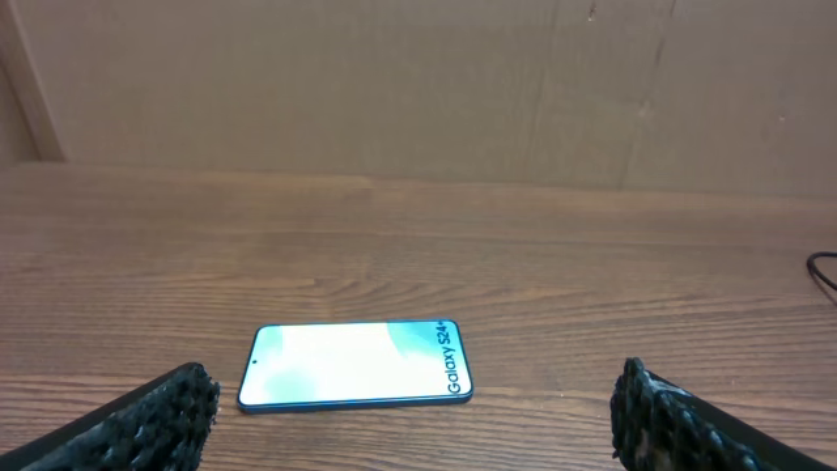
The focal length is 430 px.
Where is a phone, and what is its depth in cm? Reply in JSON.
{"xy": [323, 366], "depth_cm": 29.9}
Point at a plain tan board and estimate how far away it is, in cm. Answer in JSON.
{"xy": [739, 136], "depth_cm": 59.4}
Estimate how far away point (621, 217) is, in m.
0.542
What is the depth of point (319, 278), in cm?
40.3
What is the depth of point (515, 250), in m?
0.461
